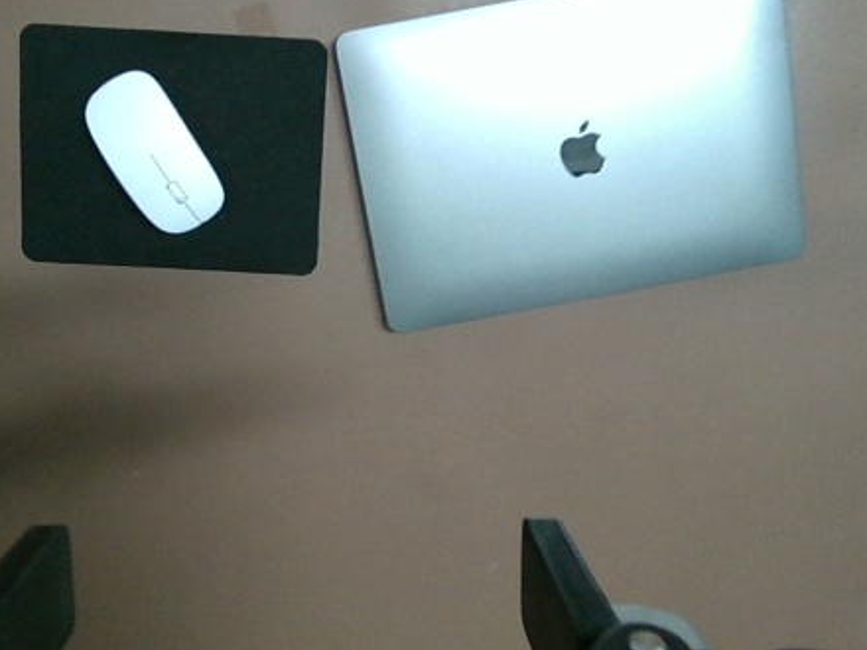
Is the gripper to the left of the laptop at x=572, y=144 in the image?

Yes.

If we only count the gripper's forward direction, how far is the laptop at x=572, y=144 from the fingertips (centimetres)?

36.9 centimetres.

